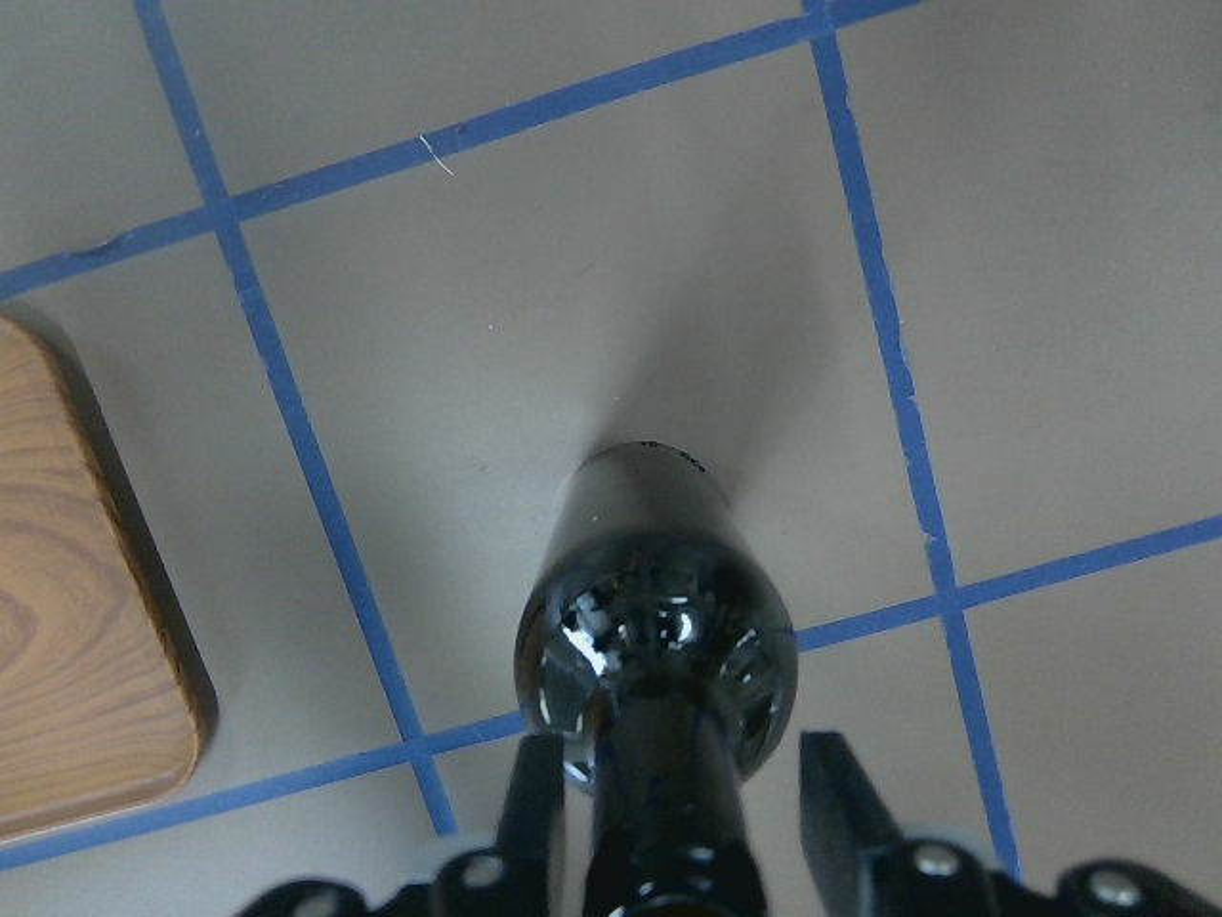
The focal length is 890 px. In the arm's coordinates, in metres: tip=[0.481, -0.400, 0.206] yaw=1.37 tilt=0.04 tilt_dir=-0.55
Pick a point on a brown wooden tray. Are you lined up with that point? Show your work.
Brown wooden tray: at (100, 711)
Where the gripper would land: (680, 778)
Gap right in the picture ≈ -0.245 m
Gap up in the picture ≈ -0.080 m (measured in the arm's xy plane; from this camera angle, the point appears above the landing spot)
Picture right, in the arm's axes = (cos(yaw), sin(yaw)) = (cos(1.37), sin(1.37)) = (0.199, 0.980)
Picture up, in the arm's axes = (-sin(yaw), cos(yaw)) = (-0.980, 0.199)
Move = gap right * picture right + gap up * picture up = -0.245 * (0.199, 0.980) + (-0.080) * (-0.980, 0.199) = (0.030, -0.256) m
Target = tip + move = (0.481, -0.400) + (0.030, -0.256) = (0.511, -0.656) m
Length of the move = sqrt(0.030^2 + (-0.256)^2) = 0.258 m
Lined up (within 0.02 m)? 0.258 >= 0.02, so no
